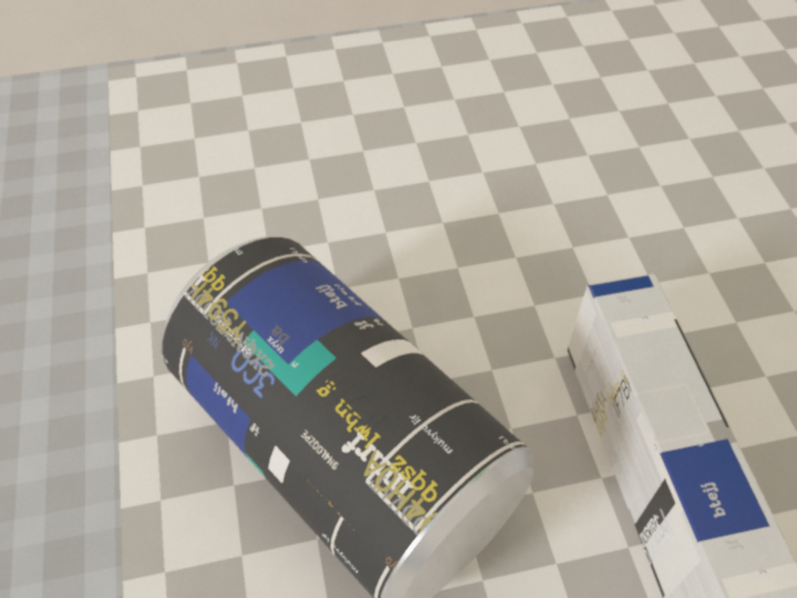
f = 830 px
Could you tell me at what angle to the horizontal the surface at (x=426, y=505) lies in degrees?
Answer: Approximately 22°.
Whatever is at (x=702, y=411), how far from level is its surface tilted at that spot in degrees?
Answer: Approximately 0°.
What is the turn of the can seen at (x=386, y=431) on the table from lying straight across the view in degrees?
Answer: Approximately 47°.
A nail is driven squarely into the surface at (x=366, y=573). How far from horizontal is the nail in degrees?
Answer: Approximately 15°.
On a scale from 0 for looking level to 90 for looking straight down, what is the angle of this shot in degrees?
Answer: Approximately 54°.
